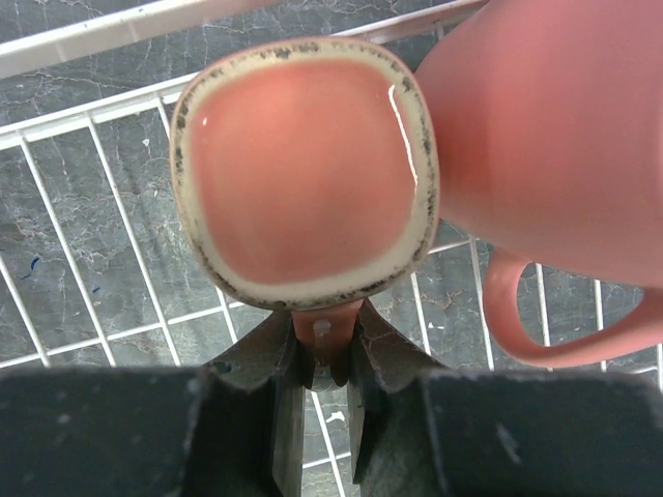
If paper is unrolled rightward across the image from beyond both, which of the handle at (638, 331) or the orange mug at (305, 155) vanishes under it second?
Answer: The handle.
Pushing the orange mug in a straight line until it touches the handle: which way does the orange mug travel in the camera's view, right or left?
Answer: Right.
If you spun the picture half a turn, which of the handle or the orange mug would sit lower in the frame?
Answer: The orange mug.
